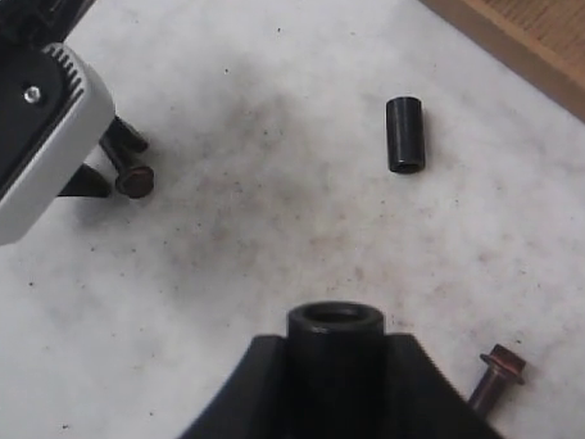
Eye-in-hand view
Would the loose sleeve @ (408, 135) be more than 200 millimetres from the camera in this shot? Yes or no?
Yes.
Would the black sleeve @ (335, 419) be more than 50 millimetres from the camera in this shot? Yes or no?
Yes.
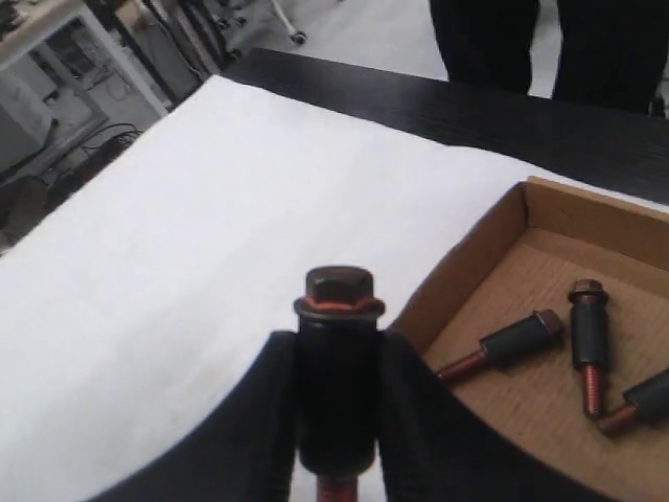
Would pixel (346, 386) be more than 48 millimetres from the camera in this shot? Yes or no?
Yes.
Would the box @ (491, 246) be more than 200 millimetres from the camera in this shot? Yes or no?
Yes.
